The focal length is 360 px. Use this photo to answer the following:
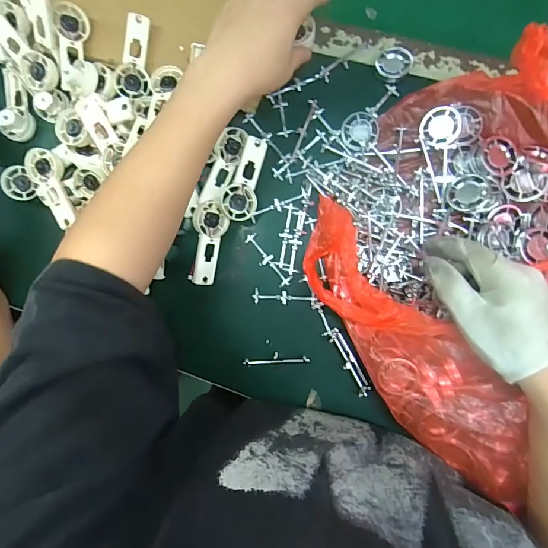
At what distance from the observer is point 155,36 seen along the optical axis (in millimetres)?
428

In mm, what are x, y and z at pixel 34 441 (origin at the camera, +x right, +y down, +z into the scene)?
(-126, 88, 192)

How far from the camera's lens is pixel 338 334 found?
39.6 centimetres

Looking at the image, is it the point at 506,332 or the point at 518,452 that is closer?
the point at 506,332

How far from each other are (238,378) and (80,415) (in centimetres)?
21.3

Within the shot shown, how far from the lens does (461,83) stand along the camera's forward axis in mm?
378

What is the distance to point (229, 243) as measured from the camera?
0.426 m

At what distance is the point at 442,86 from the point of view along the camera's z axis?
375 millimetres

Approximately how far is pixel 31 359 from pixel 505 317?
33.9 cm

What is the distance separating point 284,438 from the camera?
0.330 meters

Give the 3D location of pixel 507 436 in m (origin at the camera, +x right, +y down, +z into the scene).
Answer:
(0.219, 0.152, 0.341)

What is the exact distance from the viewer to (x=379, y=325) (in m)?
0.327

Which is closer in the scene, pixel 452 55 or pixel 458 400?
pixel 458 400

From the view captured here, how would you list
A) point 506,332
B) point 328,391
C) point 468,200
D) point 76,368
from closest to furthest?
point 76,368 < point 506,332 < point 468,200 < point 328,391

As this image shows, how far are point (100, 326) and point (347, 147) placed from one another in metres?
0.305

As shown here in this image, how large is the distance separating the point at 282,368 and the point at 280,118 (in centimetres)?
28.5

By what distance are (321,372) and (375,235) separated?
0.529ft

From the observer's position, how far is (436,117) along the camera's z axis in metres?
0.382

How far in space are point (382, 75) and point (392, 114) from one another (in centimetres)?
4.5

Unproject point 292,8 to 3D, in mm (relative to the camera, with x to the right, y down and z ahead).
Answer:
(17, -243, 334)

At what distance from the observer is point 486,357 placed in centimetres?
29.2

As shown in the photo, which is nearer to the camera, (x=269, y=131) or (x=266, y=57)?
(x=266, y=57)

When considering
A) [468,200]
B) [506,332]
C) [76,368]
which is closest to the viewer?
[76,368]
